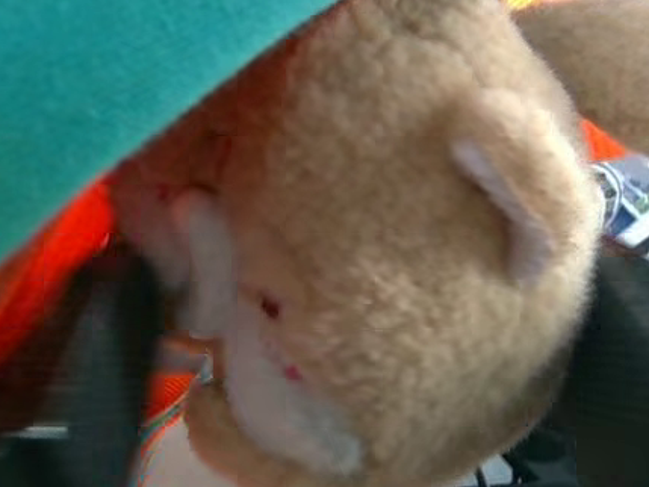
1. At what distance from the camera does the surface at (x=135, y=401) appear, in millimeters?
80
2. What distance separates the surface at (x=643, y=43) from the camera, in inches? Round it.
3
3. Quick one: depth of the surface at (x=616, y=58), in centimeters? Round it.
8
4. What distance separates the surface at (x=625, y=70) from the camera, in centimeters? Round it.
8
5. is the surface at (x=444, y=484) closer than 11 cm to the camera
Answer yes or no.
yes
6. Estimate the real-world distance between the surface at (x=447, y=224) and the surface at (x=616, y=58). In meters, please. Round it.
0.04
